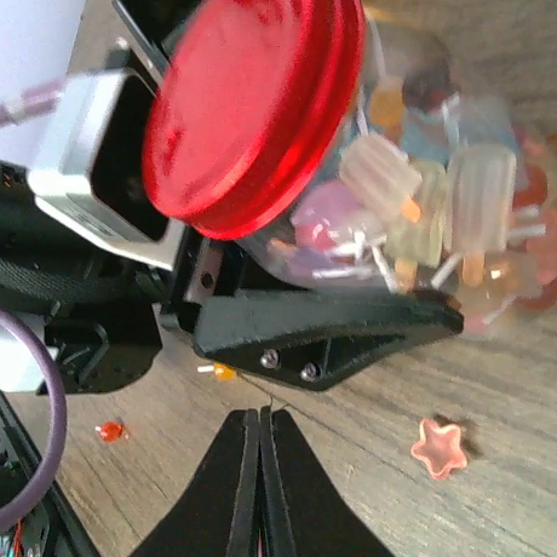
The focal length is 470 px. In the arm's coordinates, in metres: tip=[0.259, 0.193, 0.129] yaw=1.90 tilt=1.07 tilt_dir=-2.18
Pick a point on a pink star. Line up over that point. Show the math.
Pink star: pixel (440, 451)
Spot straight below the gripper: (493, 437)
Error right in the picture ≈ -0.020 m
Error up in the picture ≈ -0.005 m
Picture right, in the arm's axes = (cos(yaw), sin(yaw)) = (cos(1.90), sin(1.90)) = (-0.323, 0.946)
Picture up, in the arm's axes = (-sin(yaw), cos(yaw)) = (-0.946, -0.323)
Move = error right × picture right + error up × picture up = -0.020 × (-0.323, 0.946) + (-0.005) × (-0.946, -0.323) = (0.011, -0.017) m
Target = tip + move = (0.259, 0.193) + (0.011, -0.017) = (0.270, 0.176) m
Distance to move = √(0.011² + (-0.017)²) = 0.02025 m
Lined up to begin with (within 0.02 m)? 0.02025 ≥ 0.02, so no
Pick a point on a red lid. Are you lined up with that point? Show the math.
Red lid: pixel (254, 97)
Spot straight below the gripper: (493, 437)
Error right in the picture ≈ 0.019 m (measured in the arm's xy plane; from this camera angle, the point appears left of the landing spot)
Error up in the picture ≈ 0.062 m
Picture right, in the arm's axes = (cos(yaw), sin(yaw)) = (cos(1.90), sin(1.90)) = (-0.323, 0.946)
Picture up, in the arm's axes = (-sin(yaw), cos(yaw)) = (-0.946, -0.323)
Move = error right × picture right + error up × picture up = 0.019 × (-0.323, 0.946) + 0.062 × (-0.946, -0.323) = (-0.065, -0.002) m
Target = tip + move = (0.259, 0.193) + (-0.065, -0.002) = (0.194, 0.191) m
Distance to move = √((-0.065)² + (-0.002)²) = 0.065 m
Lined up (within 0.02 m)? 0.065 ≥ 0.02, so no
